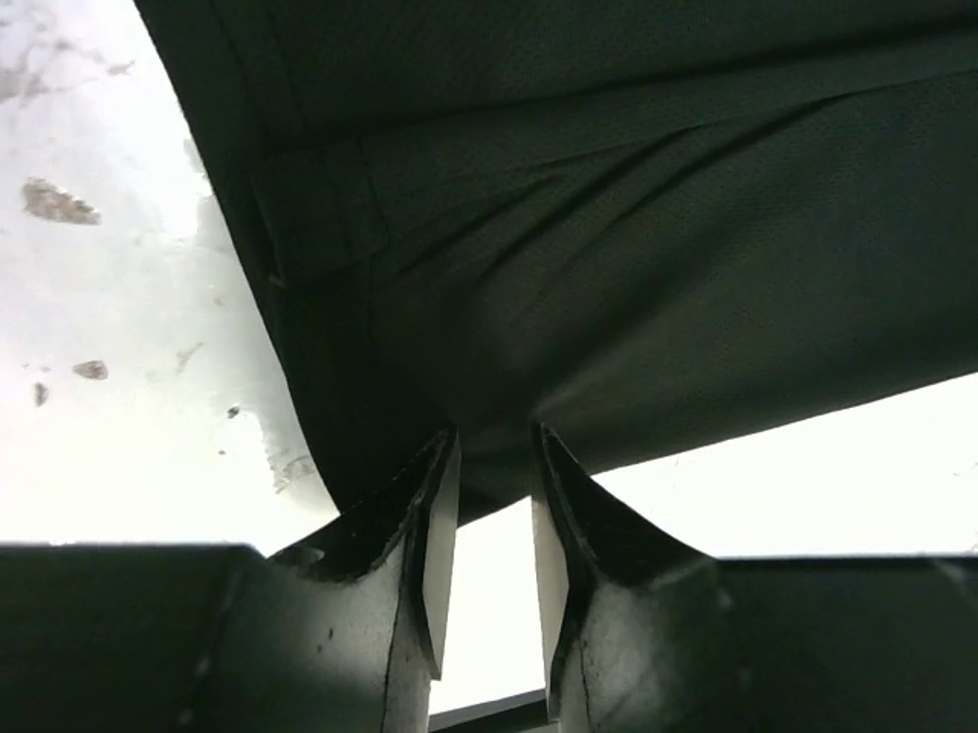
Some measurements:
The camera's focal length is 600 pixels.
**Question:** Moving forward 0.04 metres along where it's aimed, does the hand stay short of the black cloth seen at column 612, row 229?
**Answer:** no

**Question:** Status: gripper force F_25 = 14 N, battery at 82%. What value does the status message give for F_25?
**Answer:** 14 N

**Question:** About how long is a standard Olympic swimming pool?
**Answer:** 50 metres

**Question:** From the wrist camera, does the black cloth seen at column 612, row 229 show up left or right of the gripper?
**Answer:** Right, as far as I can tell.

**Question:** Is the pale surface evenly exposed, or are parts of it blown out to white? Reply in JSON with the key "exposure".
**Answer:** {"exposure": "parts blown out to white"}

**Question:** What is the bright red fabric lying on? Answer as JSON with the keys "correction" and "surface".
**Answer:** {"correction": "the fabric is dark, close to black, not bright red", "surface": "a white surface with brownish marks"}

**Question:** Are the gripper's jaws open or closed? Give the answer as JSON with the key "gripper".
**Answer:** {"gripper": "open"}

